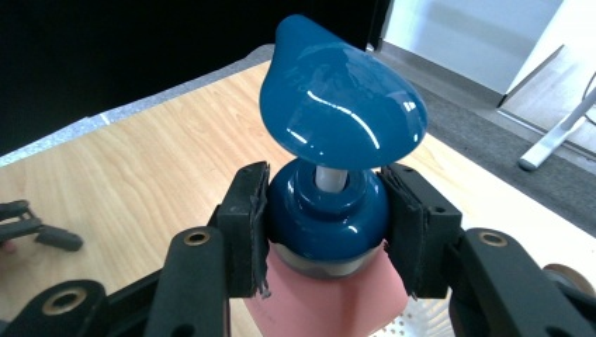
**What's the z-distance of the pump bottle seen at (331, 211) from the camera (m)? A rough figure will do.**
The z-distance from the camera to the pump bottle seen at (331, 211) is 0.08m.

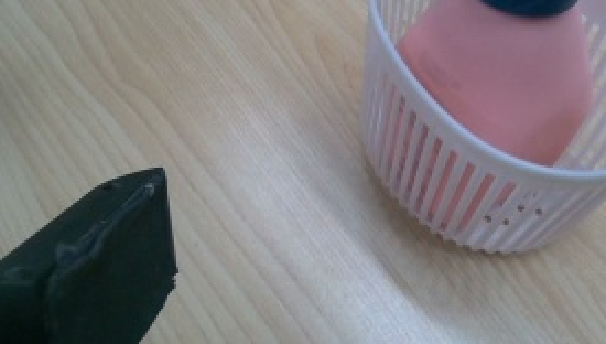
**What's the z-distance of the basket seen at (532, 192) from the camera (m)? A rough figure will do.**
The z-distance from the camera to the basket seen at (532, 192) is 0.15m.

